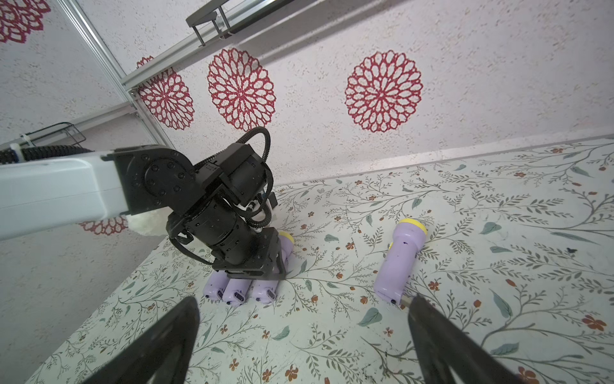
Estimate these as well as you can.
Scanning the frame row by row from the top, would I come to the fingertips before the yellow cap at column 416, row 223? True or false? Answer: False.
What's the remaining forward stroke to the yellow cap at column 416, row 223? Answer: In the gripper's forward direction, the gap from the tips to the yellow cap at column 416, row 223 measures 21.7 centimetres.
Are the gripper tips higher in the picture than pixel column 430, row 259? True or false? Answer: False.
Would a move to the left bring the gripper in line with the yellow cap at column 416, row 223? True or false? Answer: false
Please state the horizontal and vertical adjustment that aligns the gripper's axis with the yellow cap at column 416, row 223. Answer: The in-plane displacement from the gripper axis to the yellow cap at column 416, row 223 amounts to 17.4 centimetres to the right and 10.8 centimetres down.
